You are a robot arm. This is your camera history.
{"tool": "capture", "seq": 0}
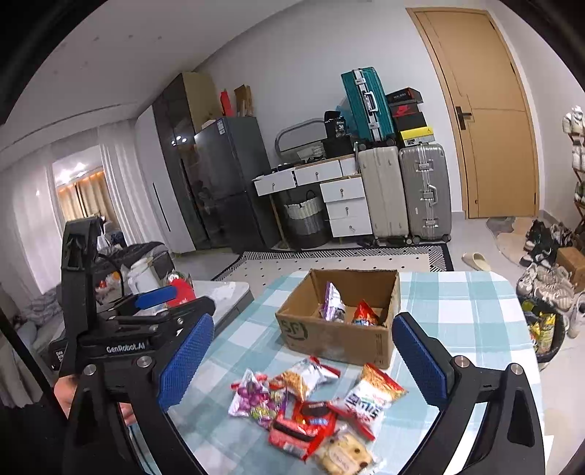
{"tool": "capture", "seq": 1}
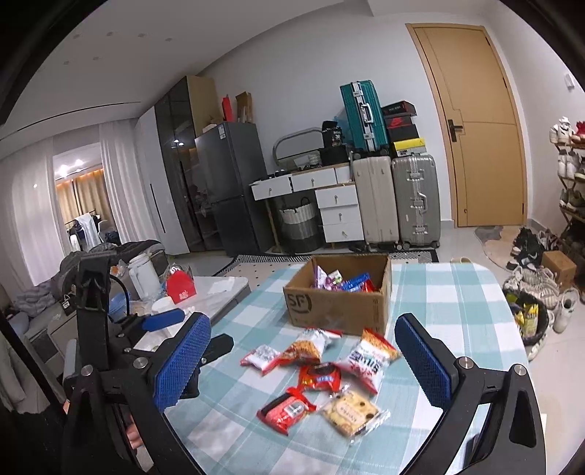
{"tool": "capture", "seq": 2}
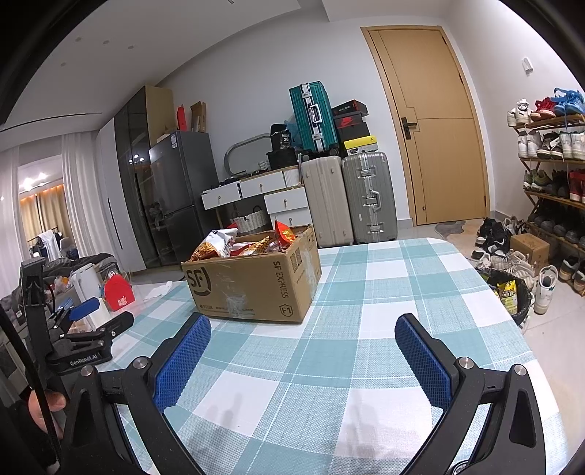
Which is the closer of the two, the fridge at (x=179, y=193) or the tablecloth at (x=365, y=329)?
The tablecloth

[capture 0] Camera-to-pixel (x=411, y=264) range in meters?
Approx. 1.36 m

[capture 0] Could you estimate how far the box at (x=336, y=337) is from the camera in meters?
Approx. 0.33 m

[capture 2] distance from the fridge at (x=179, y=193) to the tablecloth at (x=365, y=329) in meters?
Approx. 2.13 m

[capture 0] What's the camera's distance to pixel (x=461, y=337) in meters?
Approx. 0.30 m

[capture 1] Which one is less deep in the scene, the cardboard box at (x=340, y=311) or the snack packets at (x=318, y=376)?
The snack packets

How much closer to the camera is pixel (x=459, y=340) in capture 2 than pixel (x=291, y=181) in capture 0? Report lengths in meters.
1.58 m

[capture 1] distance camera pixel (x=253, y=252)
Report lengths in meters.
Approx. 2.26 m

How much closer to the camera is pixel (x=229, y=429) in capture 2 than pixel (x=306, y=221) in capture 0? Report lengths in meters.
1.78 m

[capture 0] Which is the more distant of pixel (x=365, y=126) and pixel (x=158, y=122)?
Pixel (x=158, y=122)

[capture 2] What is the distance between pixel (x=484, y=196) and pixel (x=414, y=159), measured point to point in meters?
Approx. 0.85 m

